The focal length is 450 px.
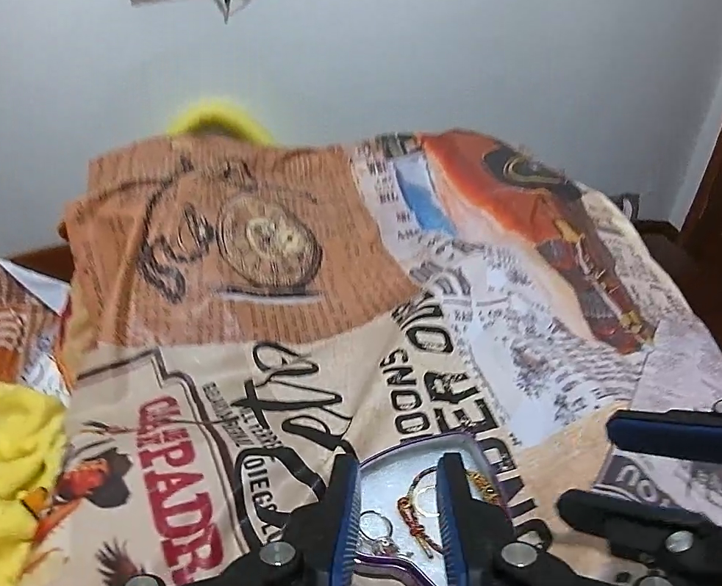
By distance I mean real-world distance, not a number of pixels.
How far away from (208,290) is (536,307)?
0.317 m

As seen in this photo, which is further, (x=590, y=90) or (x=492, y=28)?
(x=590, y=90)

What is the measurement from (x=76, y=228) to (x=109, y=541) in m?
0.350

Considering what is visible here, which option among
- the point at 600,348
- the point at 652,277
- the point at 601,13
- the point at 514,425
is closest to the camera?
the point at 514,425

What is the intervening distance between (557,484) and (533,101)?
1.448m

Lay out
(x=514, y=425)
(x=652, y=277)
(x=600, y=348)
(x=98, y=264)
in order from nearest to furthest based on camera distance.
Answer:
(x=514, y=425) → (x=600, y=348) → (x=98, y=264) → (x=652, y=277)

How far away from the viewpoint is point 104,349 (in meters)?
0.369

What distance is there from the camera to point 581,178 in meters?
1.616

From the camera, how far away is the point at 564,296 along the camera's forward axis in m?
0.437

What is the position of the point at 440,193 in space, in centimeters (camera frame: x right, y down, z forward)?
(11.5, -15.1, 66.0)

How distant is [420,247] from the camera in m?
0.554

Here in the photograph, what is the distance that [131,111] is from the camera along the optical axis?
1.084m

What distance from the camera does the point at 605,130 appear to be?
4.894 feet

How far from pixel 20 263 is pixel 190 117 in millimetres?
679

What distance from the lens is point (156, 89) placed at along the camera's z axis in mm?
1070

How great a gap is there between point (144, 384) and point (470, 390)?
28.7 centimetres

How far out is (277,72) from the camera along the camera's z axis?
3.759 ft

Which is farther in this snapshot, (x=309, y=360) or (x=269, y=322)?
(x=269, y=322)

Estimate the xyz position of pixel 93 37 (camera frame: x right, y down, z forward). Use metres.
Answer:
(-0.724, -0.711, 0.910)

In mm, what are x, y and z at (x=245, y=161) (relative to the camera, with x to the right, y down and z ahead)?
(-153, -175, 566)

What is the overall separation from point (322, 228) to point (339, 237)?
0.025 metres

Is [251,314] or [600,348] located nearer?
[600,348]

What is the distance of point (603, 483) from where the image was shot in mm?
221
